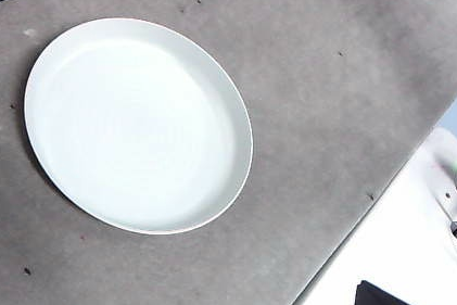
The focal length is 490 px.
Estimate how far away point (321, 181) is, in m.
0.457
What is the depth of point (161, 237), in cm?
37.5
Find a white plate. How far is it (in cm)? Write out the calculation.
Pixel: (138, 124)
Edge pixels: (32, 73), (245, 179)
Span in pixels = sqrt((245 - 32)**2 + (179 - 73)**2) = 238 px
Actual span ~ 18.7 cm
Distance = focal length * actual span / span in pixels = 490 * 18.7 / 238 = 38.5 cm
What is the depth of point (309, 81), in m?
0.500
